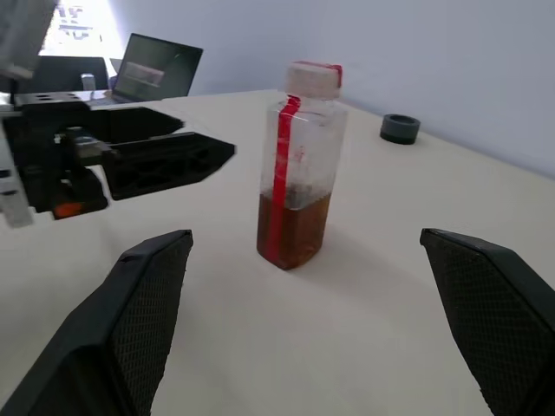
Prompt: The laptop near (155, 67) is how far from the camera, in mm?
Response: Around 999 mm.

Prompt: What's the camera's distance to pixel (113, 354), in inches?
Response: It's roughly 2.3 in from the lens.

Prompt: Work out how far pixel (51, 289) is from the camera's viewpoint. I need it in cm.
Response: Roughly 23.7 cm.

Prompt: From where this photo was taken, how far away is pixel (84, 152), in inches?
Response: Estimated at 6.6 in.

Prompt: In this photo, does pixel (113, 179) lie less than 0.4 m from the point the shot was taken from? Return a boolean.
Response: true

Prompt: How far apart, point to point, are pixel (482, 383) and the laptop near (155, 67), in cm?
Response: I get 110.6 cm.

